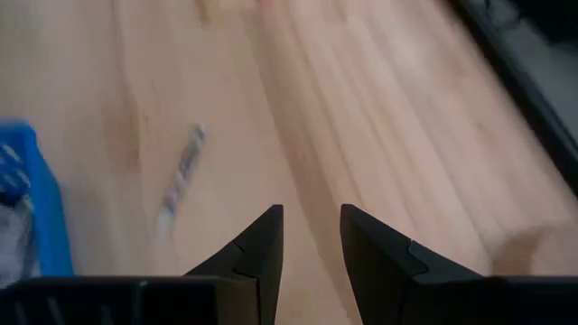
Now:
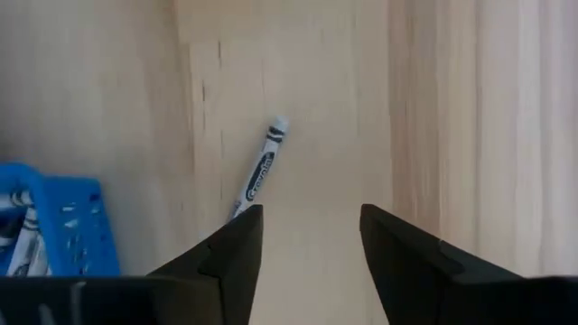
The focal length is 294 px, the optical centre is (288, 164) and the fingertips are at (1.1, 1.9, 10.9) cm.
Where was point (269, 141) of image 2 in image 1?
[195, 138]
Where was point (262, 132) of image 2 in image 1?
[190, 131]
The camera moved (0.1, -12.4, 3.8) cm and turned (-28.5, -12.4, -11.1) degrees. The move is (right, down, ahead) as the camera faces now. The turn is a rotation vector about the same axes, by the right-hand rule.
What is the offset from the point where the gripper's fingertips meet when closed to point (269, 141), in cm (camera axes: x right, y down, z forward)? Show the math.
In image 1: (195, 138)
Lens distortion: small
Corrected for the turn = (195, 138) rotated by (28.5, 12.4, 11.1) degrees = (274, -41)
Parallax in y = -41 − 141 = -182 px
Pixels from centre = -41 − 164 = -205 px
Depth = (focal length × move down − pixels from centre × move ahead) / parallax = (294 × (-12.4) − (-205) × 3.8) / (-182) = (-3645.6 − (-779)) / (-182) = -2866.6 / (-182) = 15.8 cm
Right of the camera = (x − centre x) × depth / focal length = (269 − 288) × 15.8 / 294 = -1.0 cm
Down from the camera = (y − centre y) × depth / focal length = (141 − 164) × 15.8 / 294 = -1.2 cm
From the fingertips = (right, down, depth) − fingertips = (-1.0, -1.2, 15.8) − (1.1, 1.9, 10.9) = (-2.1, -3.1, 4.9) cm
Would the fingertips close on that exact spot? no
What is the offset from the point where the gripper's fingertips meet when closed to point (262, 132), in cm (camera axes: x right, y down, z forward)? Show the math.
In image 1: (190, 131)
Lens distortion: small
Corrected for the turn = (190, 131) rotated by (28.5, 12.4, 11.1) degrees = (270, -51)
Parallax in y = -51 − 132 = -183 px
Pixels from centre = -51 − 164 = -215 px
Depth = (focal length × move down − pixels from centre × move ahead) / parallax = (294 × (-12.4) − (-215) × 3.8) / (-183) = (-3645.6 − (-817)) / (-183) = -2828.6 / (-183) = 15.5 cm
Right of the camera = (x − centre x) × depth / focal length = (262 − 288) × 15.5 / 294 = -1.4 cm
Down from the camera = (y − centre y) × depth / focal length = (132 − 164) × 15.5 / 294 = -1.7 cm
From the fingertips = (right, down, depth) − fingertips = (-1.4, -1.7, 15.5) − (1.1, 1.9, 10.9) = (-2.5, -3.6, 4.6) cm
Would the fingertips close on that exact spot? no
